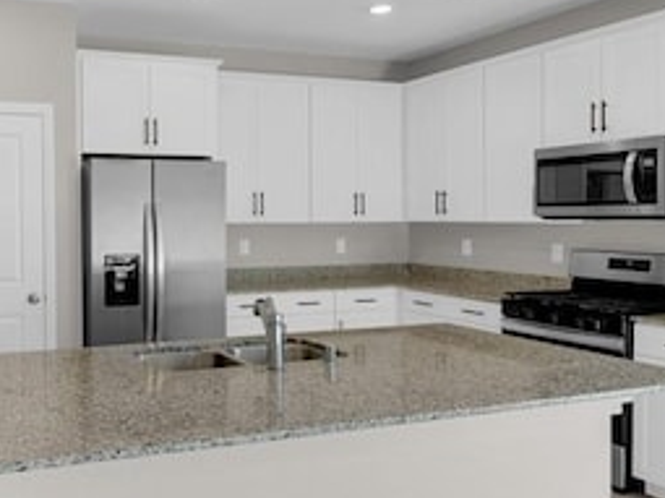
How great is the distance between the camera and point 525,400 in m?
2.07

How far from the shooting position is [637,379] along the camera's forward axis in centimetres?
242

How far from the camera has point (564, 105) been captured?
455cm

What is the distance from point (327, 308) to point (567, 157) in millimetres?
1702

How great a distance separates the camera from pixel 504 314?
175 inches

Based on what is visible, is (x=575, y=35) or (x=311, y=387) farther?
(x=575, y=35)

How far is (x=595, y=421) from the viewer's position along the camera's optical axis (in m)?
2.68

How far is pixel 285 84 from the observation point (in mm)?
5104

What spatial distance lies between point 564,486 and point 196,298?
7.28ft

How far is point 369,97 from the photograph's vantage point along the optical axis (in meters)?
5.48

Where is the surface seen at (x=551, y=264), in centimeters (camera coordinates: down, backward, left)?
(9, -508, -129)

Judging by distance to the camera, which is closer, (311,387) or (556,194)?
(311,387)

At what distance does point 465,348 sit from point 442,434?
0.51 meters

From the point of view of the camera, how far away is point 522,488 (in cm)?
253

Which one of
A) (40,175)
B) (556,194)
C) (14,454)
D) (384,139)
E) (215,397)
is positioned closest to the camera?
(14,454)

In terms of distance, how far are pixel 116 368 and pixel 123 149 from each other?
225cm

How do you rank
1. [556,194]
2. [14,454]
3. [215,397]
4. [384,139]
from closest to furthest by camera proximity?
[14,454], [215,397], [556,194], [384,139]

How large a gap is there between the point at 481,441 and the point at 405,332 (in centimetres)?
74

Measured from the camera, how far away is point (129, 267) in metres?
3.92

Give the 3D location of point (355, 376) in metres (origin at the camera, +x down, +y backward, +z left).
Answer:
(0.38, -2.26, -0.04)

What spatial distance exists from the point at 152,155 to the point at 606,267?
2710 millimetres

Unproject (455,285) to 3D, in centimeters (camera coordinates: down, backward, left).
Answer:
(26, -562, -80)

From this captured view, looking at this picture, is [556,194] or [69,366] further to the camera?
[556,194]
